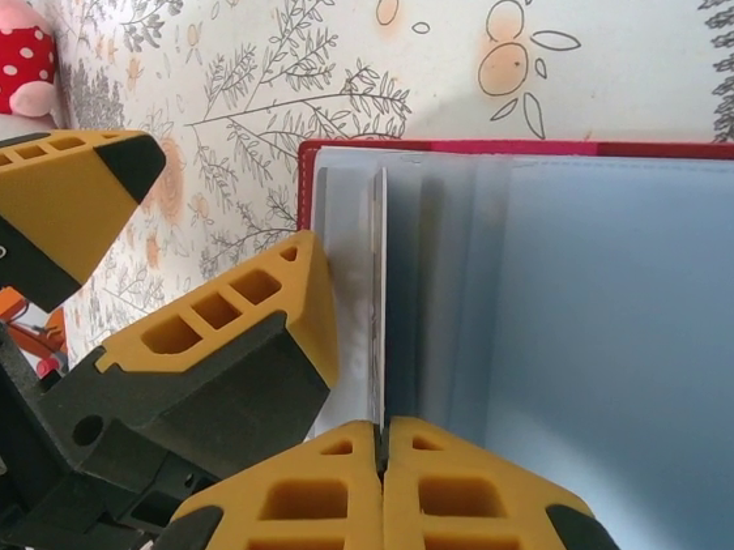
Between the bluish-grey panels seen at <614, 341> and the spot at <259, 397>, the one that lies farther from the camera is the spot at <259, 397>.
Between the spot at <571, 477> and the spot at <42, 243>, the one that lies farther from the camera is the spot at <42, 243>.
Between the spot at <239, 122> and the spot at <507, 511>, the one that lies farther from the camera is the spot at <239, 122>.
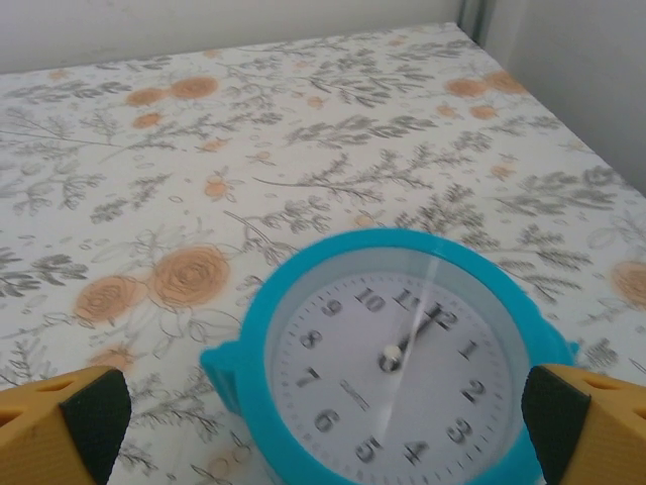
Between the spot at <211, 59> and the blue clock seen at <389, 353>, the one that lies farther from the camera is the spot at <211, 59>.
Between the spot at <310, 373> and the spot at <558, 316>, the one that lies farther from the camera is the spot at <558, 316>.
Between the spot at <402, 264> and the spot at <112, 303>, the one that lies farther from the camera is the spot at <112, 303>.
